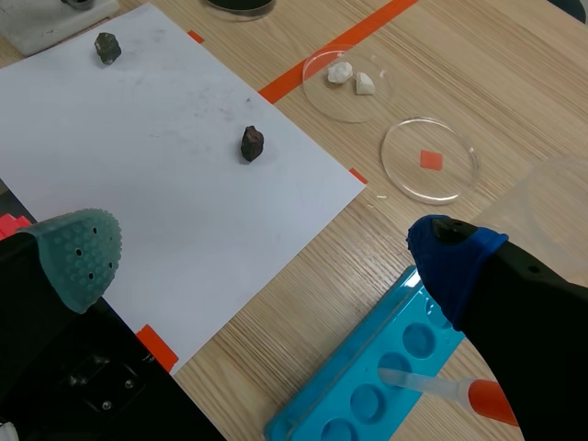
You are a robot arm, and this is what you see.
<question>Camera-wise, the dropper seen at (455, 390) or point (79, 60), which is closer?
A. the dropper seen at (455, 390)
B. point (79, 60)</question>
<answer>A.</answer>
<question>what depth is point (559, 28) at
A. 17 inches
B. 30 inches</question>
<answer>A.</answer>
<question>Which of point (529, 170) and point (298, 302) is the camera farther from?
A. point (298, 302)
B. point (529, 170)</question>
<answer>B.</answer>
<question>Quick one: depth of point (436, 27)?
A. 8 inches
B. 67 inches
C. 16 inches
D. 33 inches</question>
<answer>C.</answer>
